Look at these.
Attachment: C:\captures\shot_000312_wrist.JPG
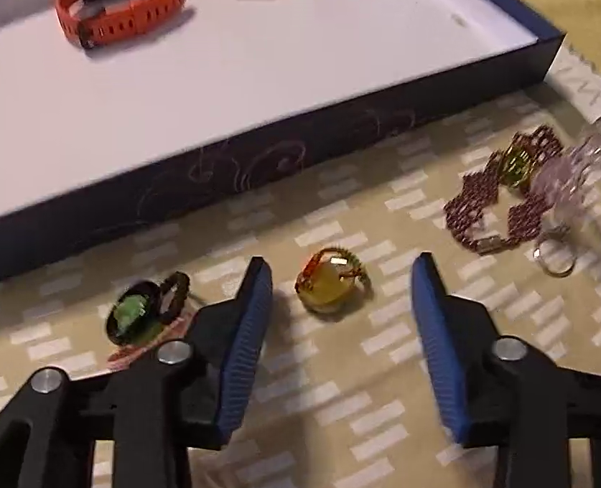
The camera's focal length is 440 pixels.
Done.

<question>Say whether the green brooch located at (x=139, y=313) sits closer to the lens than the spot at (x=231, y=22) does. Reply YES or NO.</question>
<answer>YES</answer>
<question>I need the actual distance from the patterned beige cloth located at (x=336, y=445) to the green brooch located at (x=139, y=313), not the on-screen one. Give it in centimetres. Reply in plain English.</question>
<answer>It comes to 6.4 cm.</answer>
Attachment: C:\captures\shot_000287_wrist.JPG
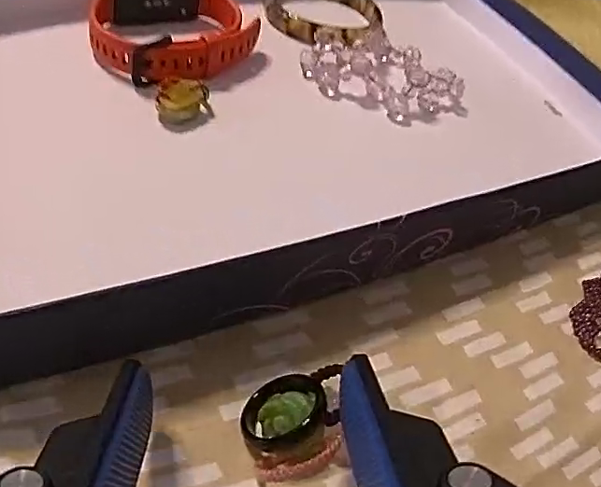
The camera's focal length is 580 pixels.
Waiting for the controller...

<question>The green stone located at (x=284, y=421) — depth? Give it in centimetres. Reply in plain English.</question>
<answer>The green stone located at (x=284, y=421) sits about 12.9 cm away.</answer>
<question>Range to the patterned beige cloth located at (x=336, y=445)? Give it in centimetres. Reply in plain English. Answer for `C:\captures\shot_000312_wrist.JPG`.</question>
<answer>That's 11.5 cm.</answer>
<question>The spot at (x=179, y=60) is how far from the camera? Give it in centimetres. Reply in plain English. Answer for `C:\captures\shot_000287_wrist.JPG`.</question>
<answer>I'd estimate 20.9 cm.</answer>
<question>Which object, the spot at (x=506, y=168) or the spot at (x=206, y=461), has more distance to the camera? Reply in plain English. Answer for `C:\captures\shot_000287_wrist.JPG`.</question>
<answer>The spot at (x=506, y=168).</answer>
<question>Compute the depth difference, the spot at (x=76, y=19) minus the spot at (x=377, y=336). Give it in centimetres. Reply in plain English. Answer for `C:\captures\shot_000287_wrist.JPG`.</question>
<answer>Roughly 7.4 cm.</answer>
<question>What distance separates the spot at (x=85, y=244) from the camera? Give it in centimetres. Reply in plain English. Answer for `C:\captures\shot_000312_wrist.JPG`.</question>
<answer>I'd estimate 13.6 cm.</answer>
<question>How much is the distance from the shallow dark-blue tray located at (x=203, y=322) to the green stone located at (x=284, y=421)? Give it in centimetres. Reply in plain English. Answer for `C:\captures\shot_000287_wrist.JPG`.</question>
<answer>That's roughly 3.4 cm.</answer>
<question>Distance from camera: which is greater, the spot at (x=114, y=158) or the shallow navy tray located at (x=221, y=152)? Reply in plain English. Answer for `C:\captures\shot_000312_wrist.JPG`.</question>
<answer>The spot at (x=114, y=158).</answer>
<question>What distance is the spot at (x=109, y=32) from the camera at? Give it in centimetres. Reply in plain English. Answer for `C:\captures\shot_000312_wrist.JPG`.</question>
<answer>About 18.2 cm.</answer>
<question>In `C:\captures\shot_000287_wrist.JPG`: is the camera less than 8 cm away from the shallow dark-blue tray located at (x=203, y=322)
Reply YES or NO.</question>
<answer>NO</answer>
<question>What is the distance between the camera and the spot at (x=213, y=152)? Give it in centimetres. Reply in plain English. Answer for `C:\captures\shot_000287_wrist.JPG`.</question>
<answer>Looks like 19.9 cm.</answer>
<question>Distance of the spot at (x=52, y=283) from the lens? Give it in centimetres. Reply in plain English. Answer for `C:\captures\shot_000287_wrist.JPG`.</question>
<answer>It's roughly 15.1 cm from the lens.</answer>
